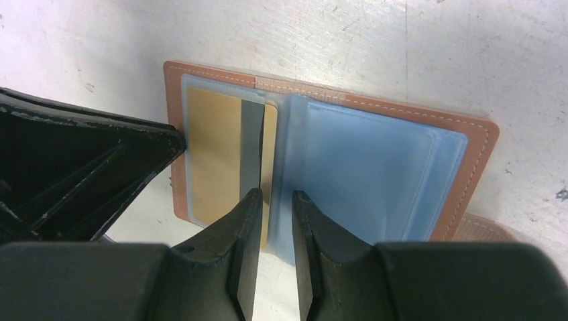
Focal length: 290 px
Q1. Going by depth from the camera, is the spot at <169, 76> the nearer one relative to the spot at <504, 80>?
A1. No

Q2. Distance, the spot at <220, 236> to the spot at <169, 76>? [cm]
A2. About 11.4 cm

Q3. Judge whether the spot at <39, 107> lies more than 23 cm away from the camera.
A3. No

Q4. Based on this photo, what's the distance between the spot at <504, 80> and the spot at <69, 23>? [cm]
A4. About 23.1 cm

